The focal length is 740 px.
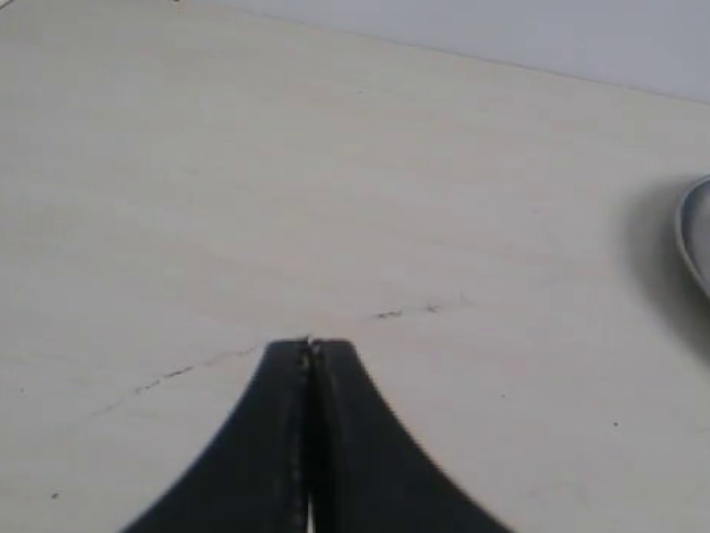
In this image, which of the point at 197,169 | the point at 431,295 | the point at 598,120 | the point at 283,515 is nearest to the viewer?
the point at 283,515

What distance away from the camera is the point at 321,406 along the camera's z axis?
0.096 meters

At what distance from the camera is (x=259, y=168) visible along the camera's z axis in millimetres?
479

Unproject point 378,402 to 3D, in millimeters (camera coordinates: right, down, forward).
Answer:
(3, 17, 98)

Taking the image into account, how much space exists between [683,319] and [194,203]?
28.4cm

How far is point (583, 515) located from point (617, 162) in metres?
0.318

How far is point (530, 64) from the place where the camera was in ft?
2.237

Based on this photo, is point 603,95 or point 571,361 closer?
point 571,361

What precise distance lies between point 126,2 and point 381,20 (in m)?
0.234

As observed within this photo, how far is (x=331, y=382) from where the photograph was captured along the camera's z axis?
0.332ft

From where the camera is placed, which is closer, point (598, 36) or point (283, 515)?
point (283, 515)

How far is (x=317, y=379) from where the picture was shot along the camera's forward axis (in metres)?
0.102

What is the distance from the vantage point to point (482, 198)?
495 mm

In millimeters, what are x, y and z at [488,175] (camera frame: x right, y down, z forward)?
(92, -63, 519)

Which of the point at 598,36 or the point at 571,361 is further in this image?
the point at 598,36

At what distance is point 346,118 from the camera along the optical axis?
1.809 feet

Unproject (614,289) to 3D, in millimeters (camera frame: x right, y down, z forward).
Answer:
(147, 12, 441)

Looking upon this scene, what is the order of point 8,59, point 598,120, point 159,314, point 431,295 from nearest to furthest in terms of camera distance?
1. point 159,314
2. point 431,295
3. point 8,59
4. point 598,120

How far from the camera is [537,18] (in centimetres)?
65.3

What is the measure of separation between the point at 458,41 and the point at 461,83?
0.218ft

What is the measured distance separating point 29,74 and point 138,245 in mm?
213

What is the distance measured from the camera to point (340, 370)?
105 mm

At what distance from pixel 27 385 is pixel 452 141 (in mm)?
344
